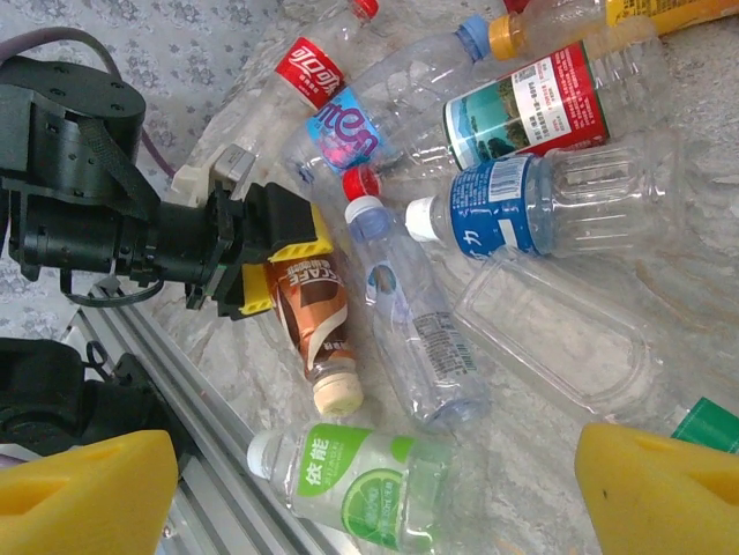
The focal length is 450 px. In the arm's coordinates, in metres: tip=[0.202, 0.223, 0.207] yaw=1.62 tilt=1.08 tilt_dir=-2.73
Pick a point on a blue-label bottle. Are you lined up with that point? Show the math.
Blue-label bottle: pixel (520, 208)
Spot straight below the gripper: (585, 499)
Error right in the image ≈ 0.013 m (measured in the arm's xy plane; from this camera angle, the point appears left of the landing spot)
Error up in the image ≈ 0.141 m
Image right, in the arm's axes = (cos(yaw), sin(yaw)) = (cos(1.62), sin(1.62)) = (-0.049, 0.999)
Image up, in the arm's axes = (-sin(yaw), cos(yaw)) = (-0.999, -0.049)
Move = error right × image right + error up × image up = 0.013 × (-0.049, 0.999) + 0.141 × (-0.999, -0.049) = (-0.141, 0.006) m
New position = tip + move = (0.202, 0.223) + (-0.141, 0.006) = (0.061, 0.229) m
Distance to move = √((-0.141)² + 0.006²) = 0.141 m
Lined up (within 0.02 m)? 0.141 ≥ 0.02, so no
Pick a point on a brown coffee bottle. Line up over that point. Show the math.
Brown coffee bottle: pixel (315, 318)
Spot straight below the gripper: (585, 499)
Error right in the image ≈ -0.145 m
Error up in the image ≈ 0.123 m
Image right, in the arm's axes = (cos(yaw), sin(yaw)) = (cos(1.62), sin(1.62)) = (-0.049, 0.999)
Image up, in the arm's axes = (-sin(yaw), cos(yaw)) = (-0.999, -0.049)
Move = error right × image right + error up × image up = -0.145 × (-0.049, 0.999) + 0.123 × (-0.999, -0.049) = (-0.116, -0.151) m
New position = tip + move = (0.202, 0.223) + (-0.116, -0.151) = (0.086, 0.072) m
Distance to move = √((-0.116)² + (-0.151)²) = 0.190 m
Lined up before the move (within 0.02 m)? 0.190 ≥ 0.02, so no
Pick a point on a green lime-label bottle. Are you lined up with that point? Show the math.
Green lime-label bottle: pixel (358, 481)
Spot straight below the gripper: (585, 499)
Error right in the image ≈ -0.103 m
Error up in the image ≈ 0.011 m
Image right, in the arm's axes = (cos(yaw), sin(yaw)) = (cos(1.62), sin(1.62)) = (-0.049, 0.999)
Image up, in the arm's axes = (-sin(yaw), cos(yaw)) = (-0.999, -0.049)
Move = error right × image right + error up × image up = -0.103 × (-0.049, 0.999) + 0.011 × (-0.999, -0.049) = (-0.006, -0.103) m
New position = tip + move = (0.202, 0.223) + (-0.006, -0.103) = (0.196, 0.120) m
Distance to move = √((-0.006)² + (-0.103)²) = 0.103 m
Lined up (within 0.02 m)? 0.103 ≥ 0.02, so no
